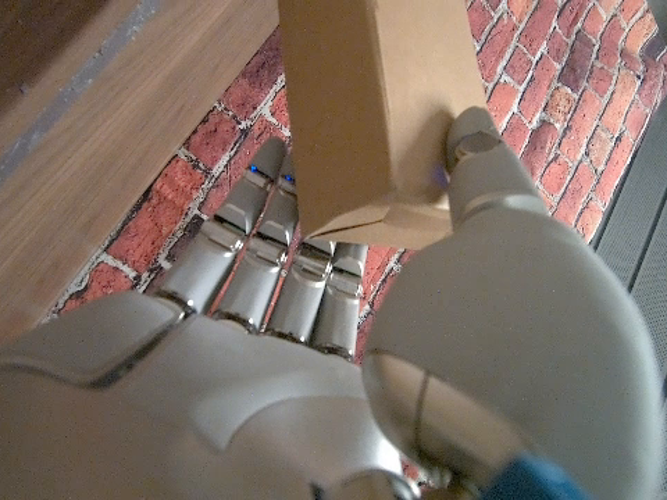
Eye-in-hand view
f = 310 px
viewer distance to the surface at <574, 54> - 0.79 m
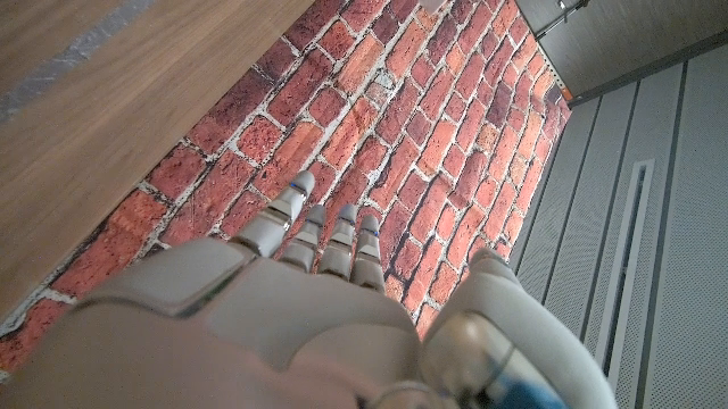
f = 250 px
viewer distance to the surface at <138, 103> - 0.30 m
